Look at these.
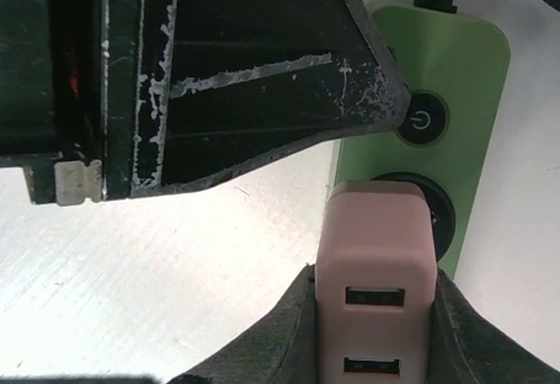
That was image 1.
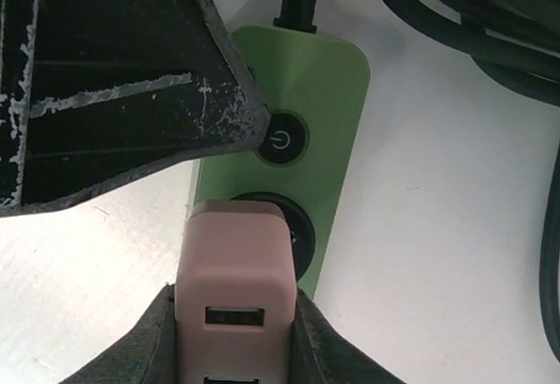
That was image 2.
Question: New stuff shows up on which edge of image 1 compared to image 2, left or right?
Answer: left

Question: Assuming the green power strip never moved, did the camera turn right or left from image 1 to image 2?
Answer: right

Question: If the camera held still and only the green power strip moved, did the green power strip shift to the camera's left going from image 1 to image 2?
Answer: yes

